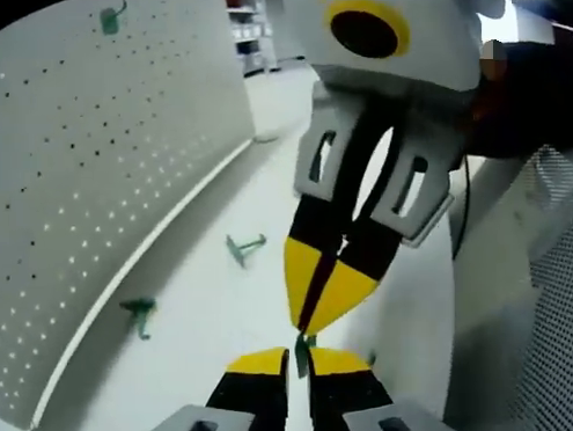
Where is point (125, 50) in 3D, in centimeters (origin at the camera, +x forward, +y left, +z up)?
(21.5, 21.0, 22.0)

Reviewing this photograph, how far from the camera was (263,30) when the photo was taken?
11.139 ft

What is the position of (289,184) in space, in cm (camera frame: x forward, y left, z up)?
(35.8, -0.5, 4.5)

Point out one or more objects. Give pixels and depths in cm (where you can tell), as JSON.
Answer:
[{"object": "small green hook", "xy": [301, 353]}, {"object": "white perforated mounting plate", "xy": [57, 180]}, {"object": "table", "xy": [208, 331], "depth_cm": 19.9}]

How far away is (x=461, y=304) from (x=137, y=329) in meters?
0.324

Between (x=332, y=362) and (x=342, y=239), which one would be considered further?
(x=342, y=239)

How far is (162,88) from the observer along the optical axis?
0.292 metres

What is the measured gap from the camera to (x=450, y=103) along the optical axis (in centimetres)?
7.6

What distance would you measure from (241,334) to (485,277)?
231 mm

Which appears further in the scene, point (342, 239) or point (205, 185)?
point (205, 185)

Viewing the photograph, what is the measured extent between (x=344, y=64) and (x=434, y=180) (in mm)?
60

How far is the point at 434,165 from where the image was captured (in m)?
0.089

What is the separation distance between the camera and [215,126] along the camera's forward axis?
0.416m

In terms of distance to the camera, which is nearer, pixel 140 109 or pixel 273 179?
pixel 140 109

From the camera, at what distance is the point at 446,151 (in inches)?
3.38

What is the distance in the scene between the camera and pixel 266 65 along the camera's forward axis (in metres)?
3.675

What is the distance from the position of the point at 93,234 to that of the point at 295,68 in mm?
1812

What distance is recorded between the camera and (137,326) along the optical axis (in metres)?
0.212
